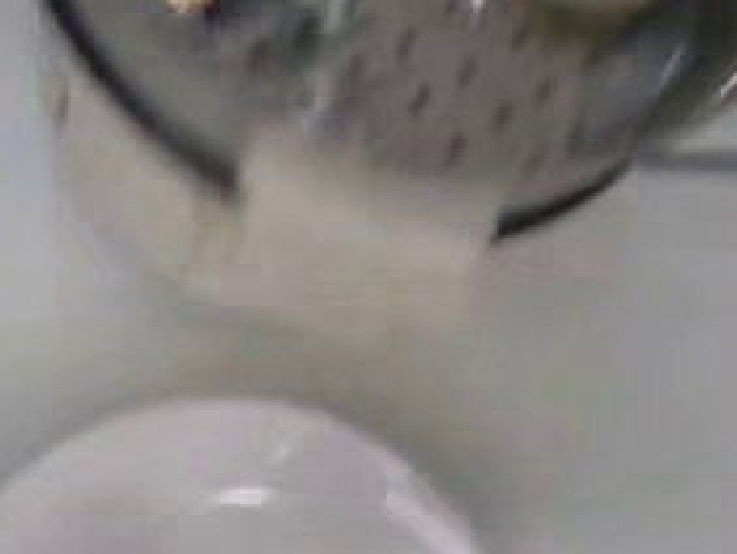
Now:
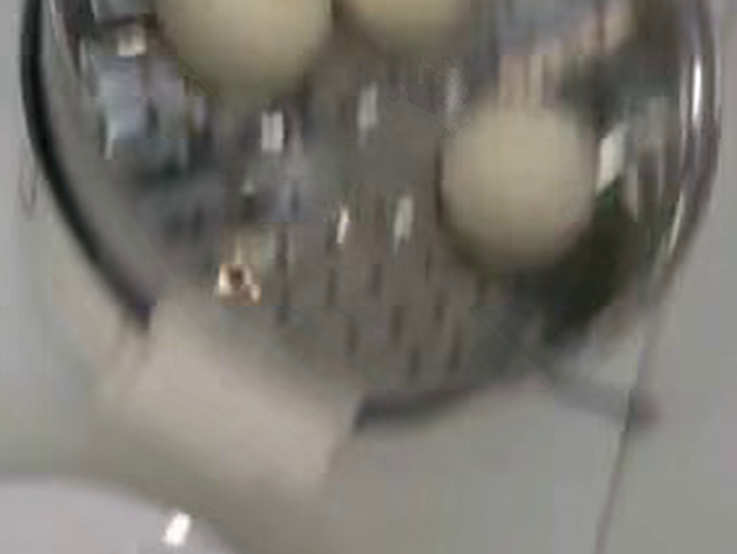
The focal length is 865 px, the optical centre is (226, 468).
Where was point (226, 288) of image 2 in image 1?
[306, 125]
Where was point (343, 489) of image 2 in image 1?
[469, 339]
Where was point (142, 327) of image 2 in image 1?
[227, 196]
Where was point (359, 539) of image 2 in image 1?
[499, 388]
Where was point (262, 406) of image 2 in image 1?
[393, 231]
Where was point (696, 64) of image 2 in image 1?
out of view
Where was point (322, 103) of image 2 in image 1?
out of view
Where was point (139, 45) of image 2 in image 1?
out of view
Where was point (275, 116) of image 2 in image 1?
out of view
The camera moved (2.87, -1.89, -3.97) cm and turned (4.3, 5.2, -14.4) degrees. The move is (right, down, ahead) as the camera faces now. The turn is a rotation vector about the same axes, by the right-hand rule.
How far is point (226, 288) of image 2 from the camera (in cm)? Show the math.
Match in image 1: (306, 125)
Lens distortion: small
With the camera's turn undone = (306, 125) rotated by (-4.3, -5.2, 14.4) degrees = (299, 220)
Disparity in x = 299 − 226 = 73 px
Pixels from centre = 299 − 226 = 73 px
Depth = (focal length × move right − pixels from centre × move ahead) ÷ disparity = (865 × 2.87 − 73 × (-3.97)) ÷ 73 = (2482.55 − (-289.81)) ÷ 73 = 2772.36 ÷ 73 = 38.0 cm
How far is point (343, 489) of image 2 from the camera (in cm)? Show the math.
Match in image 1: (469, 339)
Lens distortion: small
With the camera's turn undone = (469, 339) rotated by (-4.3, -5.2, 14.4) degrees = (401, 459)
Disparity in x = 401 − 343 = 58 px
Pixels from centre = 401 − 226 = 175 px
Depth = (focal length × move right − pixels from centre × move ahead) ÷ disparity = (865 × 2.87 − 175 × (-3.97)) ÷ 58 = (2482.55 − (-694.75)) ÷ 58 = 3177.3 ÷ 58 = 54.8 cm
